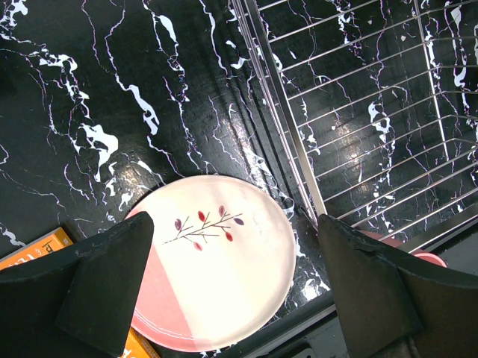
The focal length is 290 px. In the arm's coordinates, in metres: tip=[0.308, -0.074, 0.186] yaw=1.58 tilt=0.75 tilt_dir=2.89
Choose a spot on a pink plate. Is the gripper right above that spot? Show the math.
Pink plate: pixel (221, 265)
Where the gripper would land: (201, 177)
Error right in the picture: about 0.022 m
Error up in the picture: about -0.103 m
Picture right, in the arm's axes = (cos(yaw), sin(yaw)) = (cos(1.58), sin(1.58)) = (-0.009, 1.000)
Picture up, in the arm's axes = (-sin(yaw), cos(yaw)) = (-1.000, -0.009)
Move = error right * picture right + error up * picture up = 0.022 * (-0.009, 1.000) + (-0.103) * (-1.000, -0.009) = (0.103, 0.023) m
Goal = tip + move = (0.308, -0.074) + (0.103, 0.023) = (0.411, -0.051) m
Length of the move = sqrt(0.103^2 + 0.023^2) = 0.106 m
Lined up (within 0.02 m)? 0.106 >= 0.02, so no
